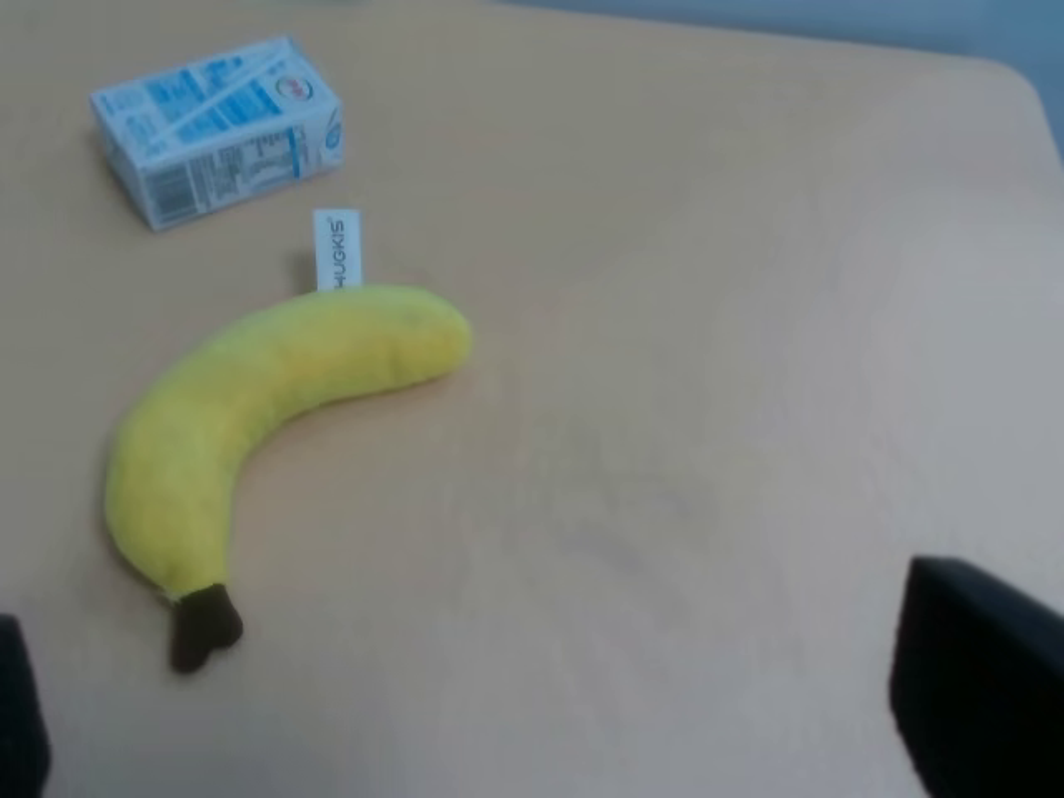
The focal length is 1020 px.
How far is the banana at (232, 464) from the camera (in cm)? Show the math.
Physical size: about 15.1 cm
Endpoints: (142, 575), (379, 286)
Size in the image = sqrt((379 - 142)^2 + (575 - 286)^2) = 374 px
Distance = focal length * physical size / size in the image = 1020 * 15.1 / 374 = 41.2 cm
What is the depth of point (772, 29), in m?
0.63
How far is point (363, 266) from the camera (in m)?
0.48
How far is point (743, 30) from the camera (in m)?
0.62
